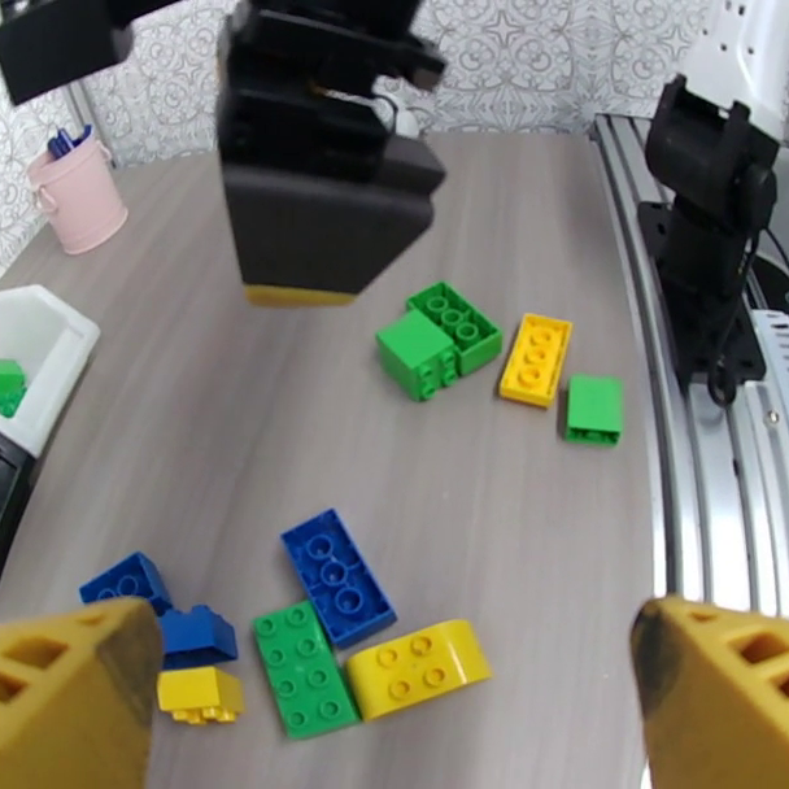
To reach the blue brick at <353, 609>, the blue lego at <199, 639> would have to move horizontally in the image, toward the right.
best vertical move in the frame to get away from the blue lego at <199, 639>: up
